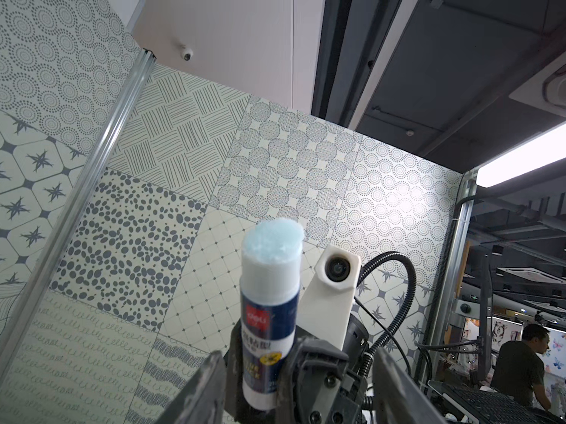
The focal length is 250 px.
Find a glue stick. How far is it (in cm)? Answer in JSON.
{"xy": [274, 241], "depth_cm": 9.3}
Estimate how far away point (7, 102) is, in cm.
50.1
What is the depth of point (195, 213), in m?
0.71
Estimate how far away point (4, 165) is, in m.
0.53
